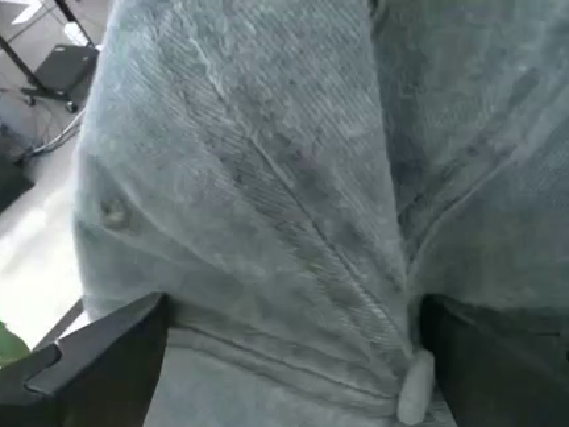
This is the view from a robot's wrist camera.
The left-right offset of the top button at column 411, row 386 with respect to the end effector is 0.9 in to the right.
